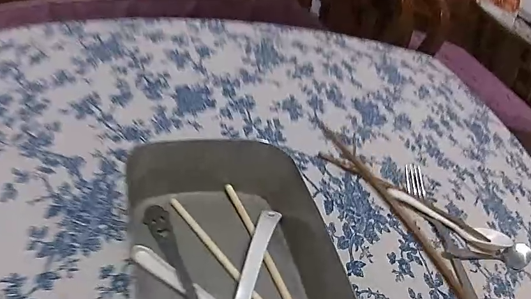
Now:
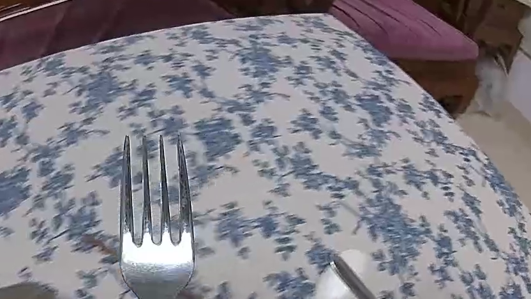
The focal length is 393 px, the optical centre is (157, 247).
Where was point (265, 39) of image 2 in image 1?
[392, 61]
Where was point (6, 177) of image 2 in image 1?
[189, 89]
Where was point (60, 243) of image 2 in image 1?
hidden
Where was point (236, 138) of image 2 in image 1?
[384, 118]
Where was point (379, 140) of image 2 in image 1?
[482, 153]
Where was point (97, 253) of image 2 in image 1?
hidden
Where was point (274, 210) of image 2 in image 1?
[420, 172]
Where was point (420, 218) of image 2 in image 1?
[515, 212]
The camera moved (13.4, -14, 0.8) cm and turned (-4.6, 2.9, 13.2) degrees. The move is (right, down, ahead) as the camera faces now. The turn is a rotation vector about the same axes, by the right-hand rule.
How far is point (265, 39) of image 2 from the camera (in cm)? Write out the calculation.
Match in image 1: (392, 61)
Lens distortion: too large to triangulate
Depth ≈ 53.9 cm
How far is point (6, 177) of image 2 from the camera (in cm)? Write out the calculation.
Match in image 1: (189, 89)
Lens distortion: too large to triangulate
Depth ≈ 40.3 cm
